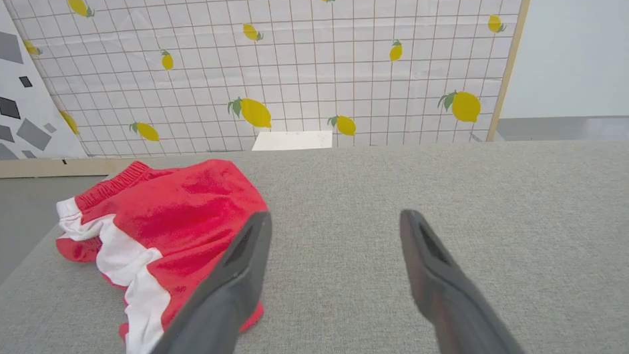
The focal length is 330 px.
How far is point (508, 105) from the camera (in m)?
1.089
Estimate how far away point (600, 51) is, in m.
0.974
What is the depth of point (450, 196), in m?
0.336
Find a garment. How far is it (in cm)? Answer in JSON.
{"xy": [153, 224], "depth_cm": 25.9}
